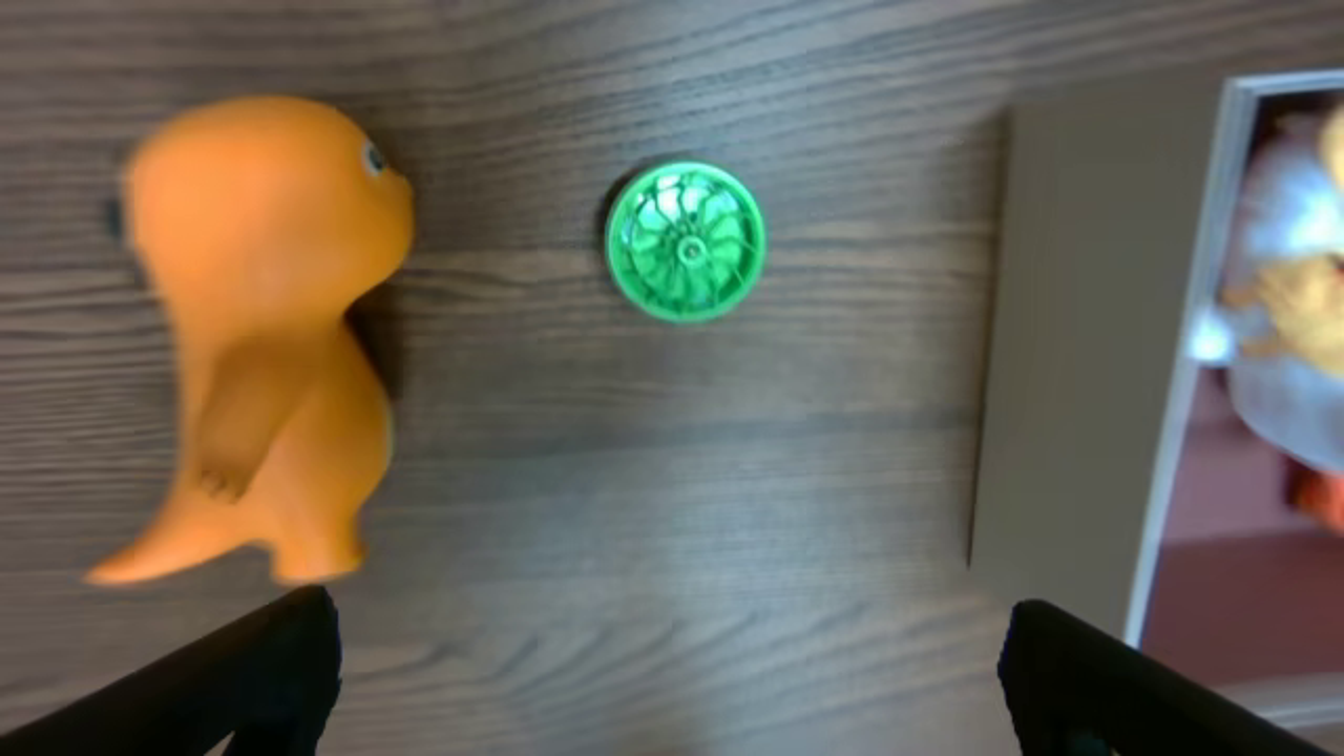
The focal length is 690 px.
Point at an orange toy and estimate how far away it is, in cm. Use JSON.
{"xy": [267, 200], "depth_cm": 17.1}
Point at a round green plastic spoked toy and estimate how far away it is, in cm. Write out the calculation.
Location: (683, 221)
Edge pixels: (686, 162), (686, 322)
Apparent size = 322 - 162 = 160 px
Real size ≈ 5.0 cm
Distance from the camera = focal length × real size / apparent size = 690 × 5.0 / 160 = 21.6 cm
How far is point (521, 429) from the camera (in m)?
0.257
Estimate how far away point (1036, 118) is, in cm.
21.5
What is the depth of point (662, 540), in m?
0.278
